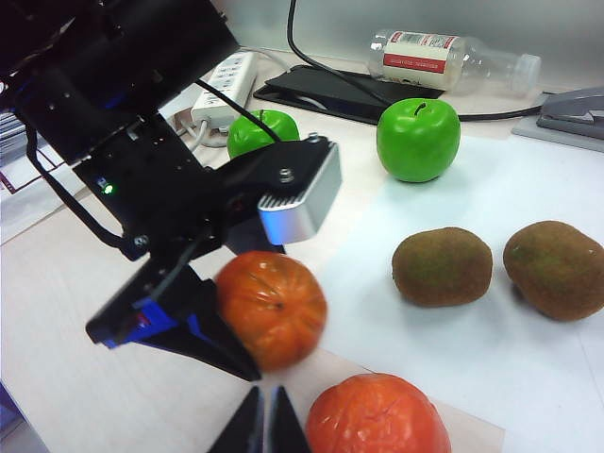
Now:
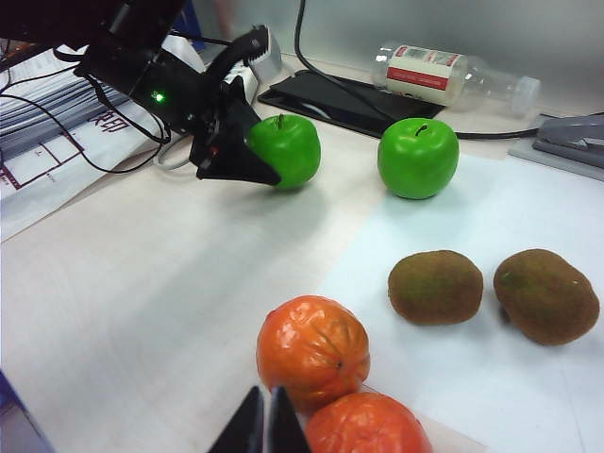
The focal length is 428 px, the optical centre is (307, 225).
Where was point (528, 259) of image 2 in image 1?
[538, 230]
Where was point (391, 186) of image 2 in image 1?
[391, 170]
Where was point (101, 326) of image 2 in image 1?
hidden
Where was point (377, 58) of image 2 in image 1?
[372, 46]
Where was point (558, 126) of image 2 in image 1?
[562, 101]
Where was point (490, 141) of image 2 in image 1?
[492, 121]
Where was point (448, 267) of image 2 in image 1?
[455, 243]
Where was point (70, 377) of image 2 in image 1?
[65, 377]
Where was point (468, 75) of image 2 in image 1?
[466, 57]
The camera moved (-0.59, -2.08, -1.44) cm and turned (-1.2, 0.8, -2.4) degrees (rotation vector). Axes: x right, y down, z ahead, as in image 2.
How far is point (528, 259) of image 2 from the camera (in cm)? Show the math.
Match in image 1: (538, 230)
Lens distortion: small
Corrected for the turn = (538, 230) rotated by (1.2, -0.8, 2.4) degrees = (530, 231)
Disparity in y = 231 - 259 = -28 px
Pixels from centre = 231 - 225 = 6 px
Depth = (focal length · move down - pixels from centre · move ahead) / disparity = (428 · (-2.08) - 6 · (-1.44)) / (-28) = (-890.24 - (-8.64)) / (-28) = -881.6 / (-28) = 31.5 cm
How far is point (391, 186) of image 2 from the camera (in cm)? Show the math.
Match in image 1: (391, 170)
Lens distortion: small
Corrected for the turn = (391, 170) rotated by (1.2, -0.8, 2.4) degrees = (387, 164)
Disparity in y = 164 - 186 = -22 px
Pixels from centre = 164 - 225 = -61 px
Depth = (focal length · move down - pixels from centre · move ahead) / disparity = (428 · (-2.08) - (-61) · (-1.44)) / (-22) = (-890.24 - 87.84) / (-22) = -978.08 / (-22) = 44.5 cm
